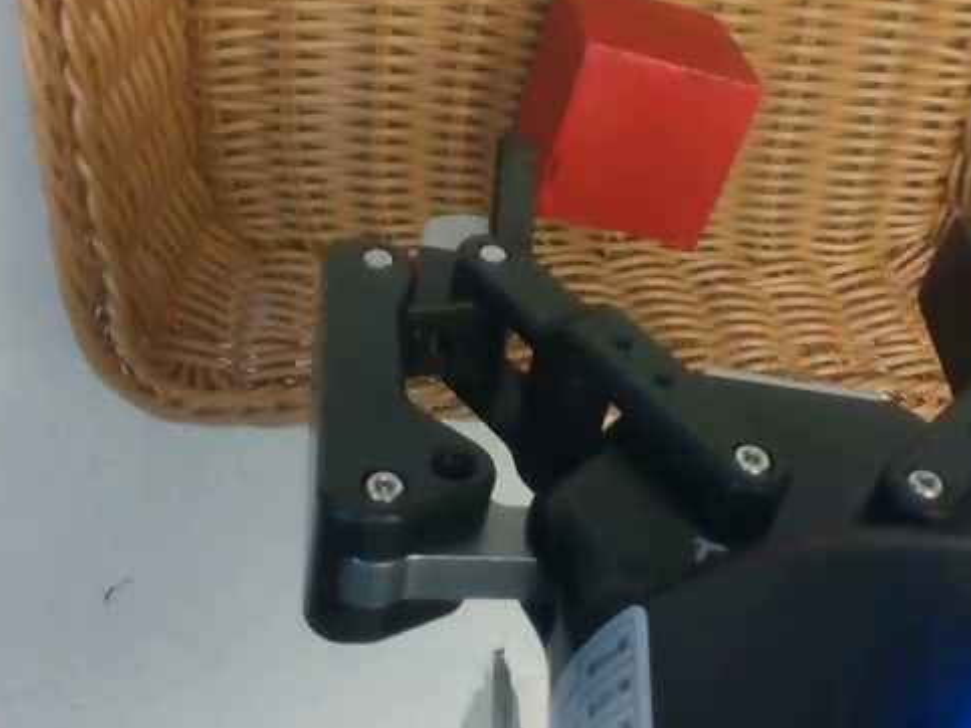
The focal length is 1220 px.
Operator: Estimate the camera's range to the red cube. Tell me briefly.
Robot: Estimated at 31.6 cm.
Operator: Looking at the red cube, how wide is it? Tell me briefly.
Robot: roughly 6.5 cm
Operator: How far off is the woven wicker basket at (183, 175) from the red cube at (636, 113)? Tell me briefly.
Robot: Approximately 13.3 cm.
